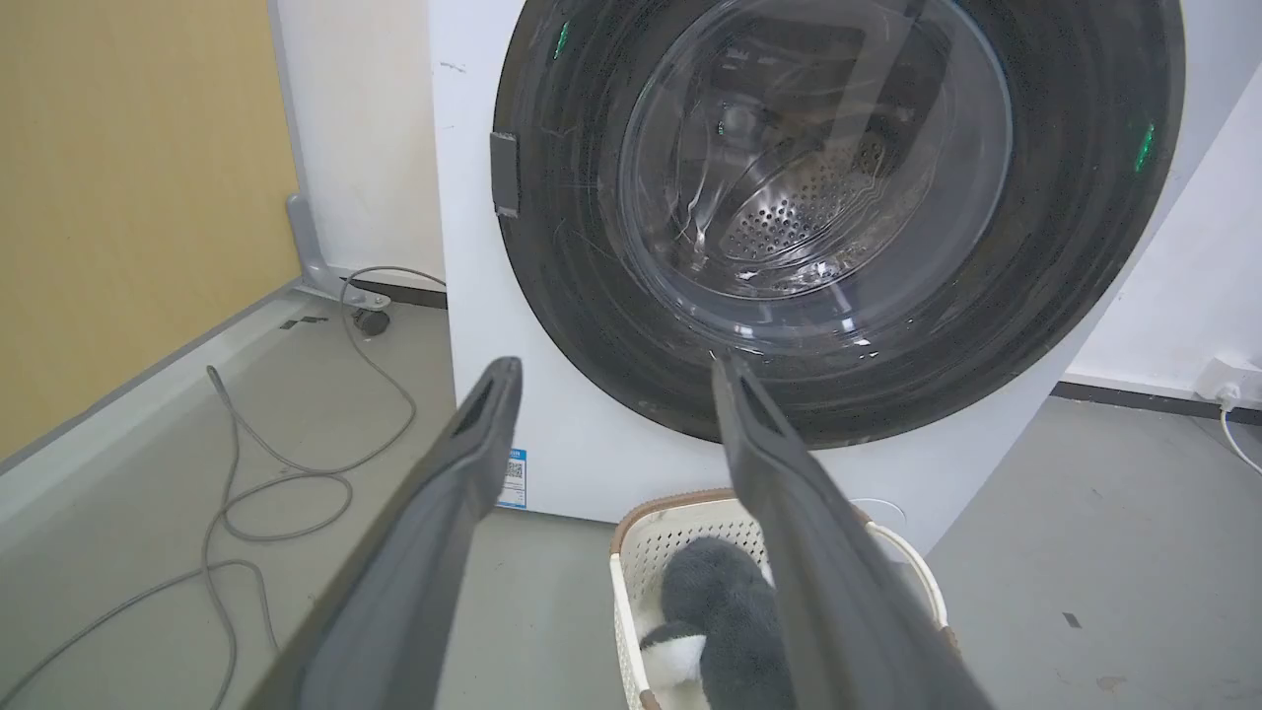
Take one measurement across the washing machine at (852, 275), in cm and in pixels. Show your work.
True size: about 56.4 cm
Edges: (448, 275), (1124, 275)
Size in the image = 1124 - 448 = 676 px
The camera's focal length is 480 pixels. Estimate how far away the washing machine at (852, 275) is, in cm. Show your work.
Depth = focal length * true size / size in the image = 480 * 56.4 / 676 = 40.0 cm
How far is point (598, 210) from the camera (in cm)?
41.3
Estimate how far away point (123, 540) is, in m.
0.569
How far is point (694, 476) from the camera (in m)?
0.571
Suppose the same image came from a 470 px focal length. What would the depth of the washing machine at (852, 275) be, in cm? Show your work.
Depth = focal length * true size / size in the image = 470 * 56.4 / 676 = 39.2 cm
